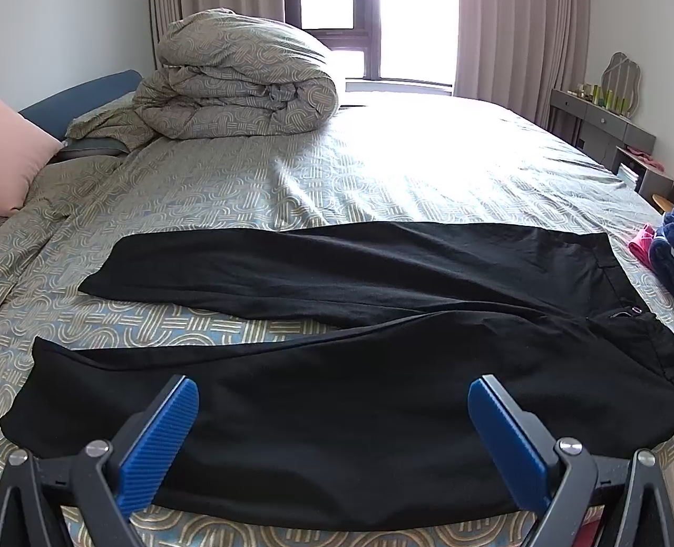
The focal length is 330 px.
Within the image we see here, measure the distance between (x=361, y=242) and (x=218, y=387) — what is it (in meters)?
0.271

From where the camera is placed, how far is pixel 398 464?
215 mm

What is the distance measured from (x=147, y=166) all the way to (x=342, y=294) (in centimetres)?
73.2

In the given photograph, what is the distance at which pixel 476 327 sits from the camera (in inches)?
12.30

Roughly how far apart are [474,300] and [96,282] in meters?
0.531

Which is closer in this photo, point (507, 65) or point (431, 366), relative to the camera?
point (431, 366)

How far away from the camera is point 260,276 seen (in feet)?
1.327

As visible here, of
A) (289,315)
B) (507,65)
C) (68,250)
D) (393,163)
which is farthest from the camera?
(507,65)

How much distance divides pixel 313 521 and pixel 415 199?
1.740 ft

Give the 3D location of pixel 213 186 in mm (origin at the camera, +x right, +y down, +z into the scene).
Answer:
(-262, -187, 637)

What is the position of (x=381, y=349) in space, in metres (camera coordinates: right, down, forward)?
(0.042, 0.072, 0.299)

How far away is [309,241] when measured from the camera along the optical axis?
444 mm

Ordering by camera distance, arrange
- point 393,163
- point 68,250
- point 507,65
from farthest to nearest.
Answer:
1. point 507,65
2. point 393,163
3. point 68,250

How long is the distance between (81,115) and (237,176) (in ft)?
2.998

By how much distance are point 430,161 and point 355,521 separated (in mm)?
743

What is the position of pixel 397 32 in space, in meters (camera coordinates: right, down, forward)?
(0.518, -2.048, 2.142)

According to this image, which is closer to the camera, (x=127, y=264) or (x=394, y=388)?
(x=394, y=388)

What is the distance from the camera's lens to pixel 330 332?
0.320 meters

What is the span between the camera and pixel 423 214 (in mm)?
537

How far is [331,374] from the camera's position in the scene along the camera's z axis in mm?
284

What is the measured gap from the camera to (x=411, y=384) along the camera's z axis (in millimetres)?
273

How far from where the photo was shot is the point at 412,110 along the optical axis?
45.53 inches
